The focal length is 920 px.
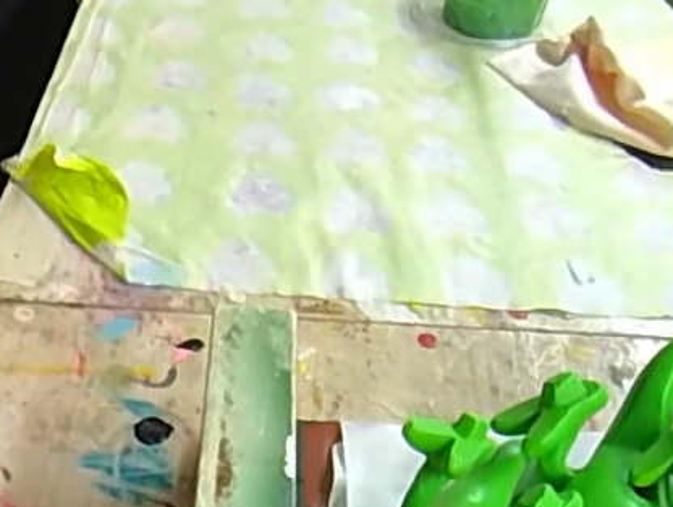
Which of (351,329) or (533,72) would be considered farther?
(533,72)

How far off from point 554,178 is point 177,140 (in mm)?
141

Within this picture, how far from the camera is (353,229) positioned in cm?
30.9

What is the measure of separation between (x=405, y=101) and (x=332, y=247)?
0.10m

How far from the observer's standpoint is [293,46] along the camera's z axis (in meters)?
0.40

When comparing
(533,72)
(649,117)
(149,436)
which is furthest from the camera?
(533,72)

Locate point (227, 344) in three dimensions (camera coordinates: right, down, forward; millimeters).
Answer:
(-22, 18, 187)

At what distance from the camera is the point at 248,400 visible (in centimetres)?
17.5

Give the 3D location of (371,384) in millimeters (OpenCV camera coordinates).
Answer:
(10, 37, 257)

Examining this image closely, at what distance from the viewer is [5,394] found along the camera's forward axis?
9.40 inches

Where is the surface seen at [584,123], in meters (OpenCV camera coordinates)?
(0.100, -0.052, 0.377)

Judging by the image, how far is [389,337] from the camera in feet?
0.90

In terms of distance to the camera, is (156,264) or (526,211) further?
(526,211)

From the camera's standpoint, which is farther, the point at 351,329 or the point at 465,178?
the point at 465,178

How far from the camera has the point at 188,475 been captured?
225mm

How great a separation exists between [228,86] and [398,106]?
6.8 cm

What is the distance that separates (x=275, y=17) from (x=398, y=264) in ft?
0.57

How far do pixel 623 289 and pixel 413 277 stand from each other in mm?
71

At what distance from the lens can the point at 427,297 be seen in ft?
0.94

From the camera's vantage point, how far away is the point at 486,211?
32.6 centimetres

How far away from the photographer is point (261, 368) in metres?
0.18

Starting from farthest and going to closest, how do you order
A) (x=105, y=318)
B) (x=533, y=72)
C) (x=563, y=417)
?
1. (x=533, y=72)
2. (x=105, y=318)
3. (x=563, y=417)

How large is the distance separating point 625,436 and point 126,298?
5.83 inches
